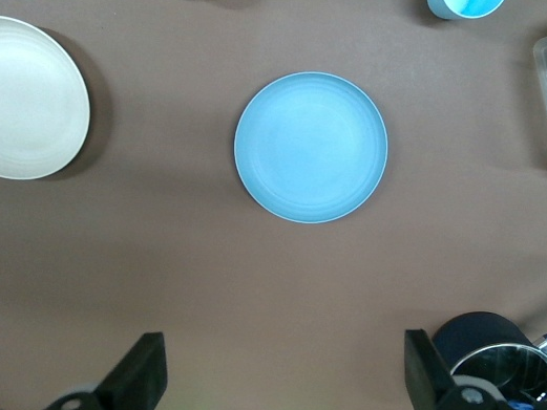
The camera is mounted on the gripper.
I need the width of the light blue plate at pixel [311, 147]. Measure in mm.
205 mm

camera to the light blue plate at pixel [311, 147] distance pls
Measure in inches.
21.7 in

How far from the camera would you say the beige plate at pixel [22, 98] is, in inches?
19.9 in

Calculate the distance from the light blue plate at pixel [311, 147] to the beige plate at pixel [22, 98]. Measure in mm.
370 mm

